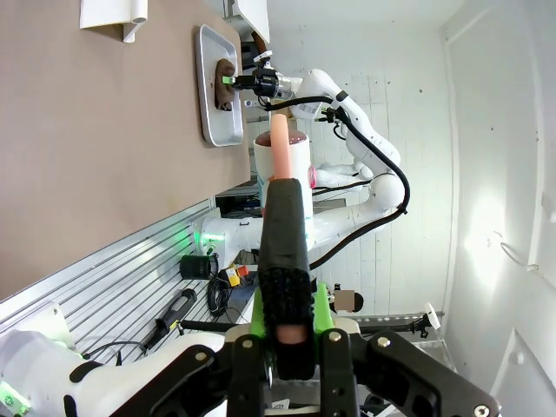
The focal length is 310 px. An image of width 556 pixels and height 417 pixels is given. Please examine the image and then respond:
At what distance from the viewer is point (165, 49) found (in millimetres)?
599

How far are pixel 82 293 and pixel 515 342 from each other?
304.5 centimetres

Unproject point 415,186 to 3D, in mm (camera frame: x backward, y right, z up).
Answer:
(-3761, 1686, 490)

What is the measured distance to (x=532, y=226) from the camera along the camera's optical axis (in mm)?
1885

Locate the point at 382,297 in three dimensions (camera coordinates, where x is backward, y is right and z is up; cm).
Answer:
(-429.5, 142.3, -105.2)

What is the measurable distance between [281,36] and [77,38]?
3.836 metres

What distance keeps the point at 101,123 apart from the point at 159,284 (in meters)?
0.510

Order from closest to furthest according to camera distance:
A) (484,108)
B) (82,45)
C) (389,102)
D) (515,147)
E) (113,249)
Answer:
(82,45), (113,249), (515,147), (484,108), (389,102)

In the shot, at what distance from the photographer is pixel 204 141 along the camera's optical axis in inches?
32.24

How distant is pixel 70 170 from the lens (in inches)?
14.67

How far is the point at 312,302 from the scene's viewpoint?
0.112 meters

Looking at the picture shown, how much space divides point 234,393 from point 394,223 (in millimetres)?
4143

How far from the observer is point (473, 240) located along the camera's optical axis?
3120mm

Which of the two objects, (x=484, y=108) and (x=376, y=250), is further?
(x=376, y=250)

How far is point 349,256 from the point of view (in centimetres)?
420.3

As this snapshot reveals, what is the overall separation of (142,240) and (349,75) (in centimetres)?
356.0

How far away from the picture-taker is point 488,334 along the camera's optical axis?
2639 mm

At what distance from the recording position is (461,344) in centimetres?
337.5

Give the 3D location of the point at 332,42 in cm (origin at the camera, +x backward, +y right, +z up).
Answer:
(-342.4, 60.0, 226.9)

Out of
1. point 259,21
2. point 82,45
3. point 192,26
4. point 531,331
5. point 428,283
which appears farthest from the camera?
point 428,283

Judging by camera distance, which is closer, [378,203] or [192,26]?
[192,26]

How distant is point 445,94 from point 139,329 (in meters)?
4.011

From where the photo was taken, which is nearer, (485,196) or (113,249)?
(113,249)
